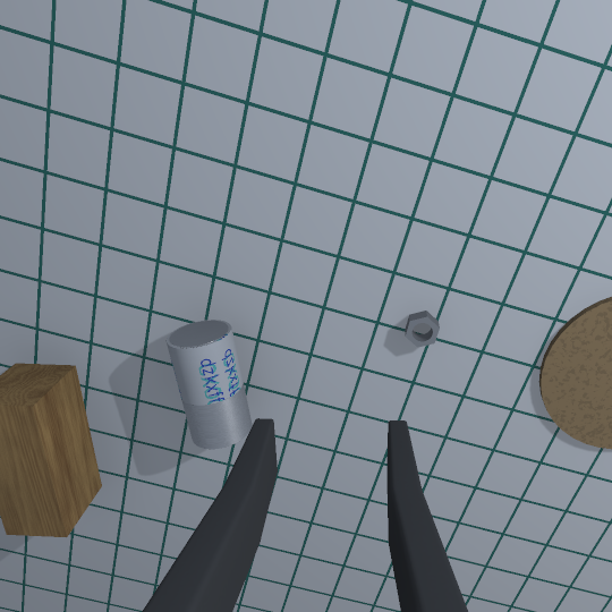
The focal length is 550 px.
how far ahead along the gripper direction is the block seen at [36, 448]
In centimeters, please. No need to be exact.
12

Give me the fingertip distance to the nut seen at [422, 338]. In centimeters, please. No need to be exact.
16

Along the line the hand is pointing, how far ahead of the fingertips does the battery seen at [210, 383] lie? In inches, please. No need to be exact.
5

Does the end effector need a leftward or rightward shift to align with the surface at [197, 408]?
left

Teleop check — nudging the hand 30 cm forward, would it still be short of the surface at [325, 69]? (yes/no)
no

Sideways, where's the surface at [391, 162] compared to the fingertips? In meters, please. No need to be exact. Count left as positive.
-0.02

